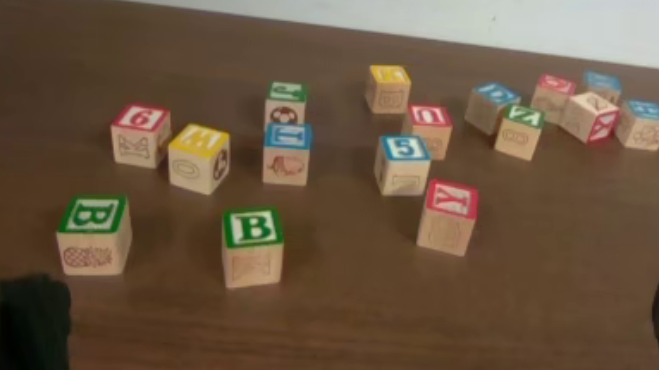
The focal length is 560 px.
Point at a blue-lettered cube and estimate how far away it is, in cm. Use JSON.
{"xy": [288, 138], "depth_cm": 37.1}
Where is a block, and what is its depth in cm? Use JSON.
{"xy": [93, 231], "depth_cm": 28.2}
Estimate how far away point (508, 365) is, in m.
0.279
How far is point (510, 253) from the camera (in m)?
0.348
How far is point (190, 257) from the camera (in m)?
0.315
